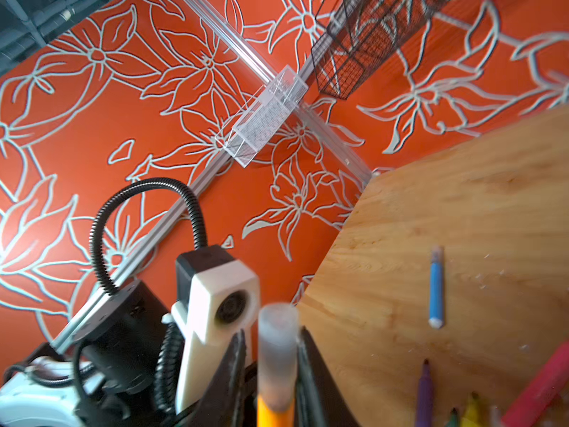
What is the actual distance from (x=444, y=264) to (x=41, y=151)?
2.938ft

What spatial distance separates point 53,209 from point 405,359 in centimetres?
78.3

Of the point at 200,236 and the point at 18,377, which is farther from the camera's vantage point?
the point at 18,377

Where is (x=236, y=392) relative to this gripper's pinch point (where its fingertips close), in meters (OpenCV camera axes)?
(-0.008, 0.001, -0.024)

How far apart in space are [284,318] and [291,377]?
1.9 cm

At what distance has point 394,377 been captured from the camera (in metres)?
0.351

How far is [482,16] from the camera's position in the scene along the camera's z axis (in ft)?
1.403

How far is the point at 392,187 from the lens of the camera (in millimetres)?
698

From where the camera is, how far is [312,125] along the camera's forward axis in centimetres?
83.5

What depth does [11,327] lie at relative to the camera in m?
0.496

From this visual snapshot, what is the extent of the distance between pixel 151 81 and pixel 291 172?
48.6cm

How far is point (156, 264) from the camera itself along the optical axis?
61.4 centimetres

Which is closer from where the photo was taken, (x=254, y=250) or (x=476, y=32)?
(x=476, y=32)

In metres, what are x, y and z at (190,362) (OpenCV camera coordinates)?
(-0.051, 0.074, 0.128)

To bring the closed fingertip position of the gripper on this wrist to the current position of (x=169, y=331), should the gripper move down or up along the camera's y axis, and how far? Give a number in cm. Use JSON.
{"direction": "down", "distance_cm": 2.2}

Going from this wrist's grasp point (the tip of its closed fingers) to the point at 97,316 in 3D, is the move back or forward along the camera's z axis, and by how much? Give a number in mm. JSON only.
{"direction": "forward", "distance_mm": 82}

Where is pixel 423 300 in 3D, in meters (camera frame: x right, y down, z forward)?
(0.217, 0.127, 0.394)

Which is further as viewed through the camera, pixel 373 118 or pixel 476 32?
pixel 373 118

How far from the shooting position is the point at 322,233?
0.810 meters

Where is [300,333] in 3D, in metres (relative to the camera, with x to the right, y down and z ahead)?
(0.006, 0.041, 0.089)

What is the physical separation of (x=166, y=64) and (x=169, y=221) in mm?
444

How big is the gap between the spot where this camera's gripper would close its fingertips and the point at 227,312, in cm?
3.5

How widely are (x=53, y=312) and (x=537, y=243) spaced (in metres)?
0.892

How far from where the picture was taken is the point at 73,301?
0.542 meters

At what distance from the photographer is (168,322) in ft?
0.494

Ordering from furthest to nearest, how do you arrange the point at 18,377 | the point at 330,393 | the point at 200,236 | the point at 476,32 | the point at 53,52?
1. the point at 53,52
2. the point at 476,32
3. the point at 18,377
4. the point at 200,236
5. the point at 330,393

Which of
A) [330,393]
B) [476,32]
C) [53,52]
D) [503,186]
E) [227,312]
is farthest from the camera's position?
[53,52]
